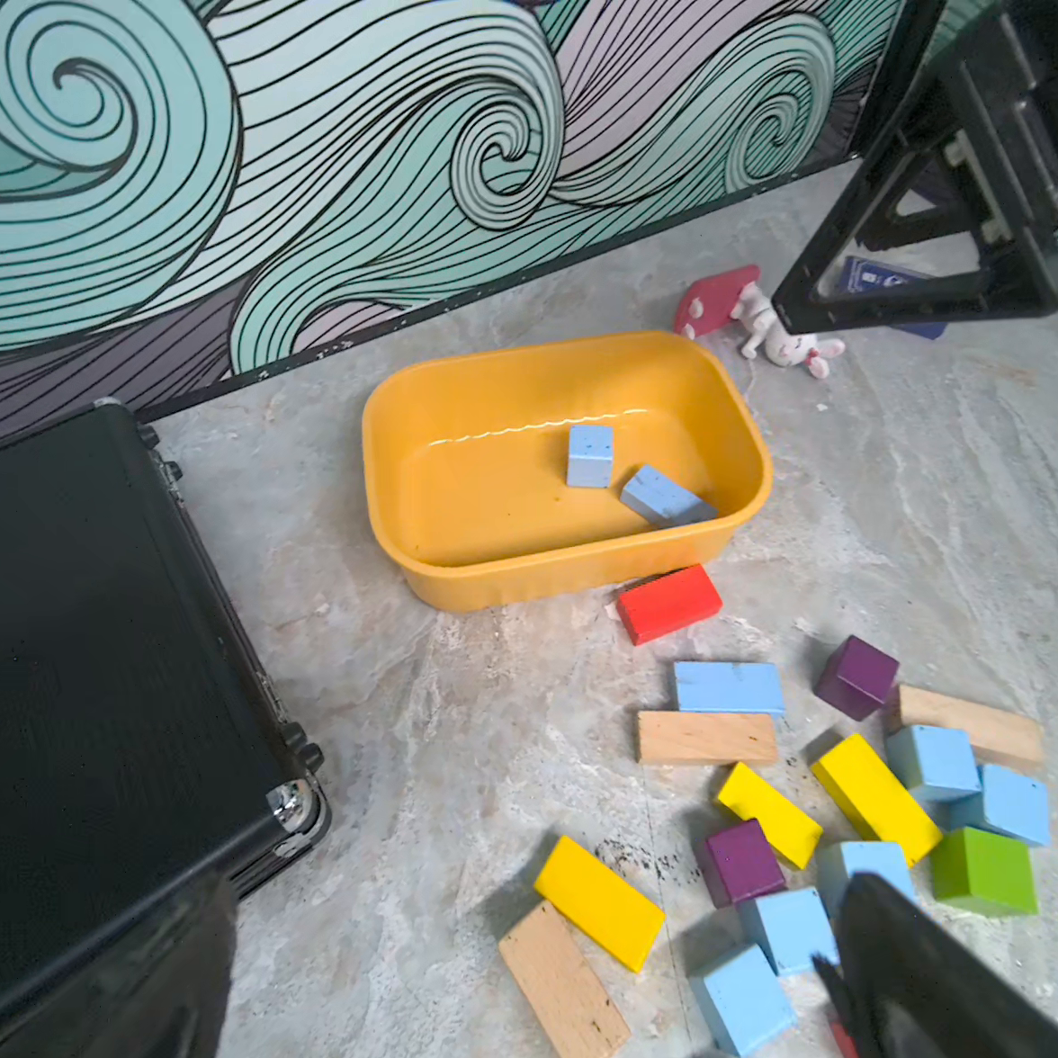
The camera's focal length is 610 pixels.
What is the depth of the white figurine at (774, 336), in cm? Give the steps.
Actual size: about 9.3 cm
Edge pixels: (733, 310), (829, 372)
Size in pixels = sqrt((829 - 733)^2 + (372 - 310)^2) = 114 px
Distance from the camera = focal length * actual size / size in pixels = 610 * 9.3 / 114 = 49.8 cm
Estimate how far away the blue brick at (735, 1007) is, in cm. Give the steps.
Actual size: about 3.6 cm
Edge pixels: (707, 1023), (779, 983)
Size in pixels = sqrt((779 - 707)^2 + (1023 - 983)^2) = 82 px
Distance from the camera = focal length * actual size / size in pixels = 610 * 3.6 / 82 = 26.8 cm
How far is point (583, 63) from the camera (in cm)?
50.7
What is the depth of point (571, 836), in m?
0.322
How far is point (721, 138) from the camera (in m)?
0.633
